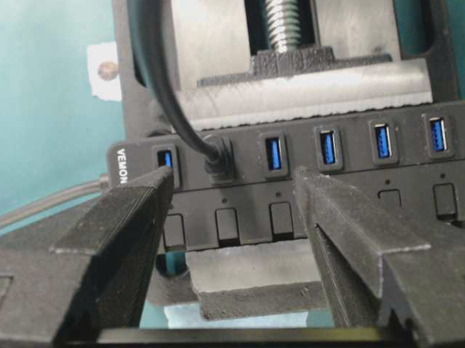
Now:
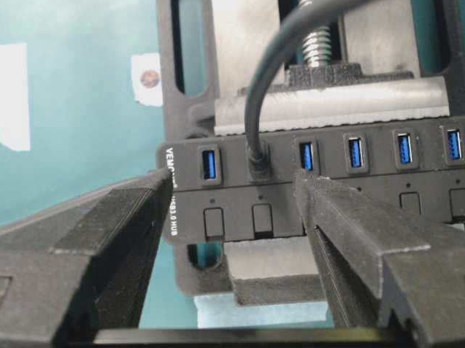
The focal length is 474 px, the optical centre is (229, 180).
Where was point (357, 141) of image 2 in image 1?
[329, 134]
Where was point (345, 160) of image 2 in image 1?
[317, 156]
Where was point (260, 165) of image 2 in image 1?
[218, 167]
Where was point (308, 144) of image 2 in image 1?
[275, 139]
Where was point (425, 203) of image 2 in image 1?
[407, 202]
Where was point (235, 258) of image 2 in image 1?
[198, 269]
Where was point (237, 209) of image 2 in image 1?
[199, 214]
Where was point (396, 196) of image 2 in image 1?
[374, 195]
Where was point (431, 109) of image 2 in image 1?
[411, 96]
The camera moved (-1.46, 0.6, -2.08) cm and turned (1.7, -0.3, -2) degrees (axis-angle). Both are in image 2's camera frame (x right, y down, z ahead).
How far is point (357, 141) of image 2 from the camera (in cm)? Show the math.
Same point in image 1: (329, 134)
Lens distortion: small
Corrected for the turn = (329, 134) rotated by (-1.7, 0.3, 2) degrees = (333, 152)
Parallax in x = 333 - 357 = -24 px
Pixels from centre = 333 - 229 = 104 px
Depth = (focal length * move right - pixels from centre * move ahead) / parallax = (474 * (-1.46) - 104 * (-2.08)) / (-24) = (-692.04 - (-216.32)) / (-24) = -475.72 / (-24) = 19.8 cm
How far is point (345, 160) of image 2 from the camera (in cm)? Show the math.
Same point in image 1: (317, 156)
Lens distortion: small
Corrected for the turn = (317, 156) rotated by (-1.7, 0.3, 2) degrees = (320, 173)
Parallax in x = 320 - 345 = -25 px
Pixels from centre = 320 - 229 = 91 px
Depth = (focal length * move right - pixels from centre * move ahead) / parallax = (474 * (-1.46) - 91 * (-2.08)) / (-25) = (-692.04 - (-189.28)) / (-25) = -502.76 / (-25) = 20.1 cm
